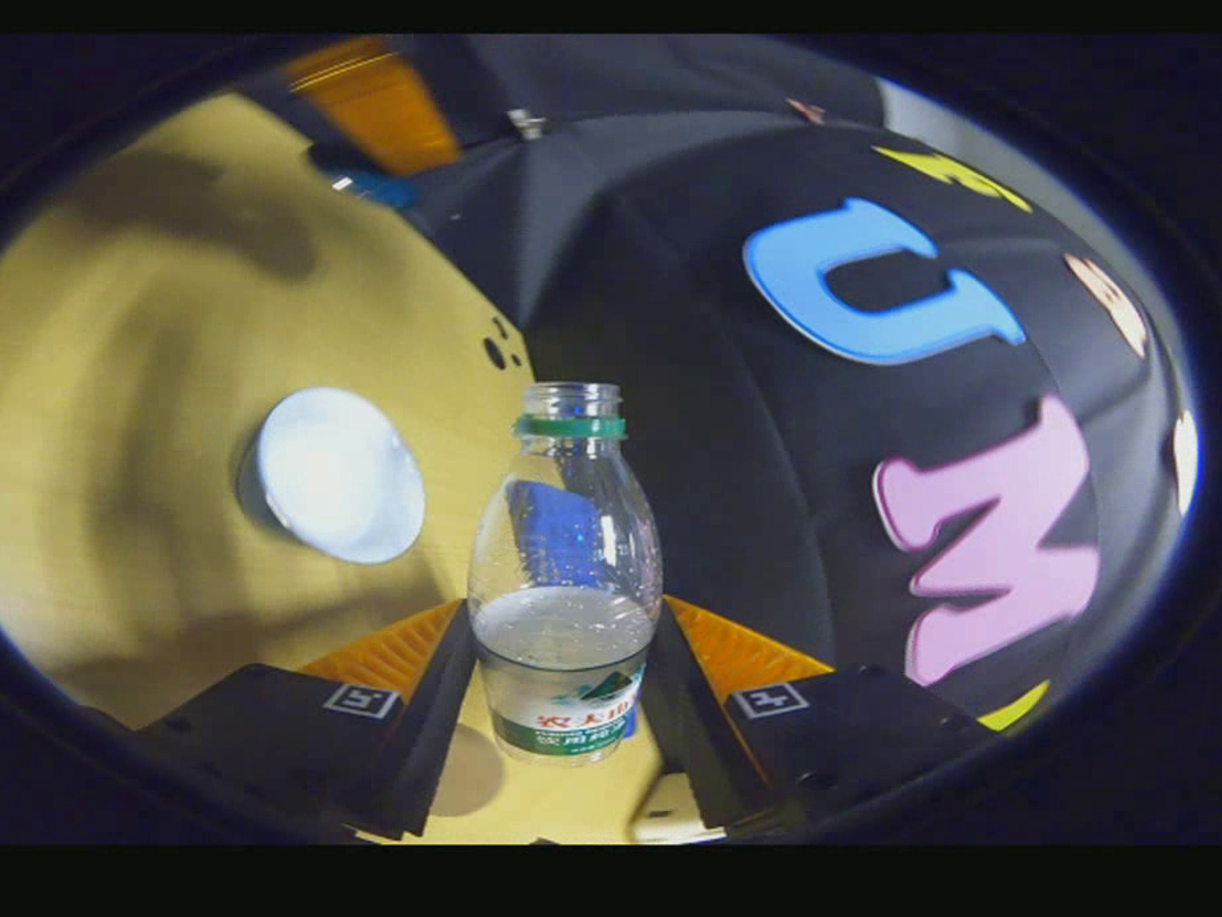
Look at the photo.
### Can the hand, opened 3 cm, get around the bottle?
nope

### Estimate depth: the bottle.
11 cm

